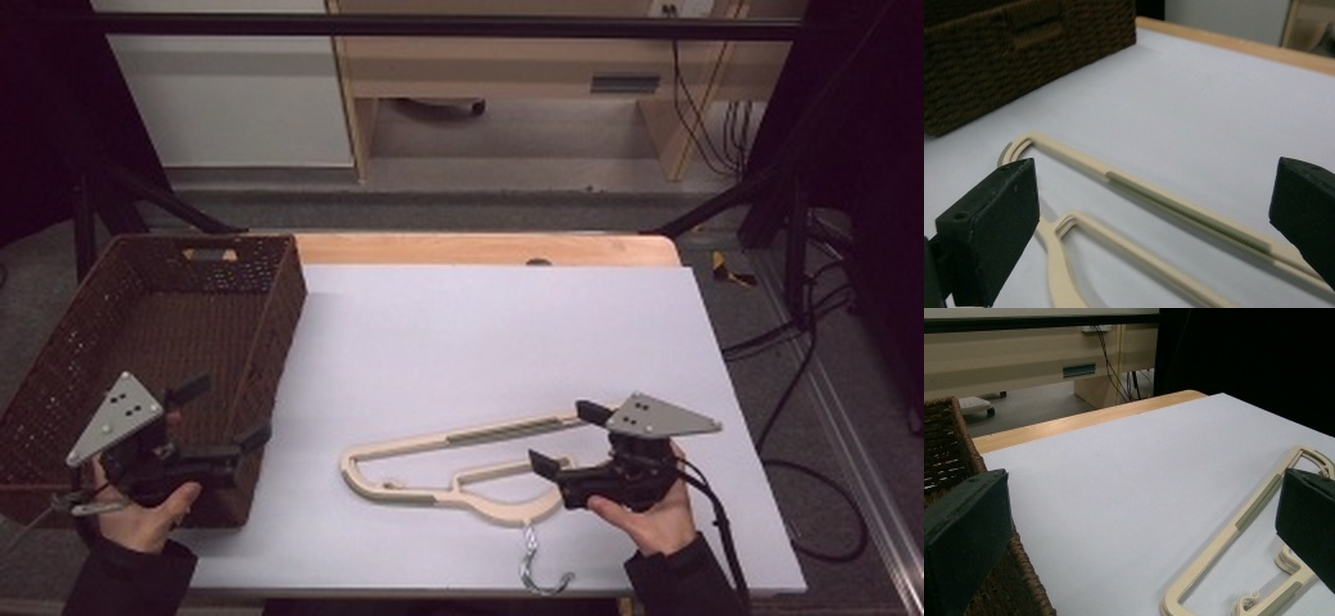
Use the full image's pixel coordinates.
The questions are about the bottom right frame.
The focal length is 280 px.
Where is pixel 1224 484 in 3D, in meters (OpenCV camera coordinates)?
(0.140, 0.033, 0.417)

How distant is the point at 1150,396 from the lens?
6.851ft

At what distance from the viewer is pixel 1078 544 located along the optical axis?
0.990ft

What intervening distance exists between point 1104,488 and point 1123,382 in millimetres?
1615

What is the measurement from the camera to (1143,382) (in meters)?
2.233

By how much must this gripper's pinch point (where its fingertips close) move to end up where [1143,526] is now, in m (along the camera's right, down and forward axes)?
(0.012, 0.069, 0.218)

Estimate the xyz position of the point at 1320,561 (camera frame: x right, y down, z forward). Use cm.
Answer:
(5.2, 2.7, 7.8)

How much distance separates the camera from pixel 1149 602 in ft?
0.837

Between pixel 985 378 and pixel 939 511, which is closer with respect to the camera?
pixel 939 511

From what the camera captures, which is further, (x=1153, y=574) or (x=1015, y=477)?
(x=1015, y=477)

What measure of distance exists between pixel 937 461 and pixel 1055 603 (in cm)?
23.2

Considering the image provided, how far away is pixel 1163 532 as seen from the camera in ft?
1.079

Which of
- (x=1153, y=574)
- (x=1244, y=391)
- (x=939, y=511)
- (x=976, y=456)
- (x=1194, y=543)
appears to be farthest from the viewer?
(x=1244, y=391)

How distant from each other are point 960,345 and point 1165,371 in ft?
3.376

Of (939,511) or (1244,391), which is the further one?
(1244,391)

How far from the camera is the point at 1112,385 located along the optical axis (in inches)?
71.64

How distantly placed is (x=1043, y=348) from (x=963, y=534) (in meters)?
1.541

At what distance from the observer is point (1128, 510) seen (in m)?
0.353

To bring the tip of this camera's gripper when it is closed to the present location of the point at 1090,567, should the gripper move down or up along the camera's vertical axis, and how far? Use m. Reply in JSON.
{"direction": "down", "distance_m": 0.099}

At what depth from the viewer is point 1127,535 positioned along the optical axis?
1.046 feet

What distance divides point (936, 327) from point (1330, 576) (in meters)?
1.131

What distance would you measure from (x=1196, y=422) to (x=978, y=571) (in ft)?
1.819

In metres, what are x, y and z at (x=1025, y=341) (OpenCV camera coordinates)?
(-0.520, -0.597, 1.351)

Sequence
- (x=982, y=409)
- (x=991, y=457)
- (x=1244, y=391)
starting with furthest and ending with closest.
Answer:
(x=982, y=409) → (x=1244, y=391) → (x=991, y=457)

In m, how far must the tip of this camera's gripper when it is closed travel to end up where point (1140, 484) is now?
0.287

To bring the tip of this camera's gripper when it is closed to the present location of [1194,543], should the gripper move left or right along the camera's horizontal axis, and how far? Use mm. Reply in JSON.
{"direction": "right", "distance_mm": 70}

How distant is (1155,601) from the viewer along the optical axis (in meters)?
0.256
